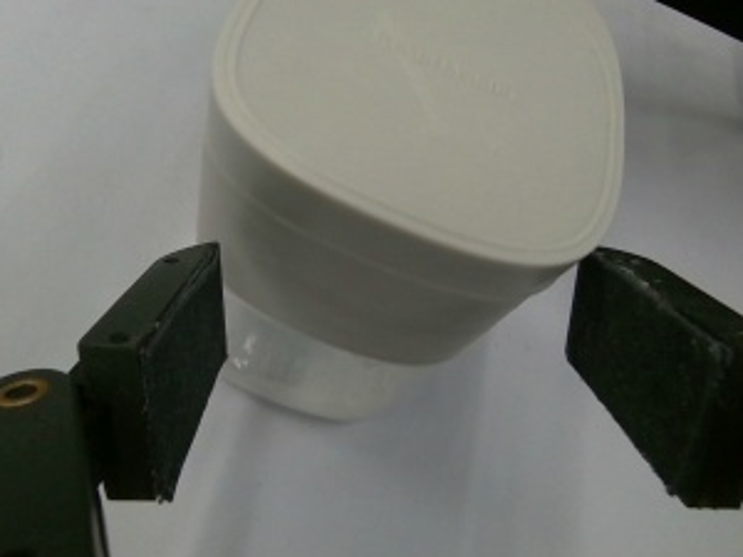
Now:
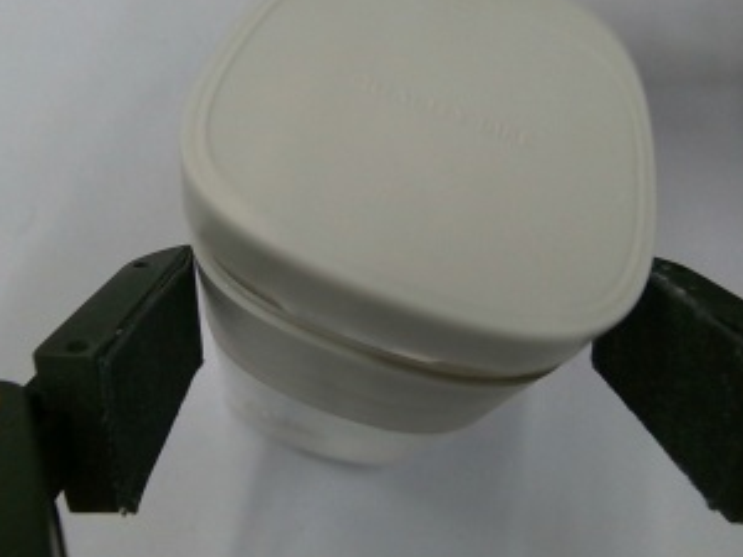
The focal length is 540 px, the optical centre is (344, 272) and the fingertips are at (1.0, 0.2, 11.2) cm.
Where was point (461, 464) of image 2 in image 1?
[420, 430]
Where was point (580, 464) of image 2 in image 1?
[528, 441]
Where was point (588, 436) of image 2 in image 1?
[536, 416]
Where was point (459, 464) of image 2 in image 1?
[418, 429]
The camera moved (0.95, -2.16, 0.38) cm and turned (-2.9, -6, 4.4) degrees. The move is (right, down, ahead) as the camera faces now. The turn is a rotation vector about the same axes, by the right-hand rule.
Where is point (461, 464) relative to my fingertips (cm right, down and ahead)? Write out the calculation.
Match in image 1: (420, 430)
Lens distortion: small
With the camera's turn undone = (420, 430) rotated by (2.9, 6, -4.4) degrees = (488, 395)
Shift in y = 395 − 464 = -69 px
Pixels from centre = 395 − 272 = 123 px
Depth = (focal length × move down − pixels from centre × move ahead) / shift = (540 × (-2.16) − 123 × 0.38) / (-69) = (-1166.4 − 46.74) / (-69) = -1213.14 / (-69) = 17.6 cm
Right of the camera = (x − centre x) × depth / focal length = (461 − 344) × 17.6 / 540 = 3.8 cm
Down from the camera = (y − centre y) × depth / focal length = (464 − 272) × 17.6 / 540 = 6.3 cm
Offset = (right, down, depth) − fingertips = (3.8, 6.3, 17.6) − (1.0, 0.2, 11.2) = (2.8, 6.1, 6.4) cm
Is that point where the fingertips would close? no
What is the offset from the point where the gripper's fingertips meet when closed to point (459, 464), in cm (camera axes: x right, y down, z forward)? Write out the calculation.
Match in image 1: (418, 429)
Lens distortion: small
With the camera's turn undone = (418, 429) rotated by (2.9, 6, -4.4) degrees = (486, 394)
Shift in y = 394 − 464 = -70 px
Pixels from centre = 394 − 272 = 122 px
Depth = (focal length × move down − pixels from centre × move ahead) / shift = (540 × (-2.16) − 122 × 0.38) / (-70) = (-1166.4 − 46.36) / (-70) = -1212.76 / (-70) = 17.3 cm
Right of the camera = (x − centre x) × depth / focal length = (459 − 344) × 17.3 / 540 = 3.7 cm
Down from the camera = (y − centre y) × depth / focal length = (464 − 272) × 17.3 / 540 = 6.2 cm
Offset = (right, down, depth) − fingertips = (3.7, 6.2, 17.3) − (1.0, 0.2, 11.2) = (2.7, 6.0, 6.1) cm
Is that point where the fingertips would close? no
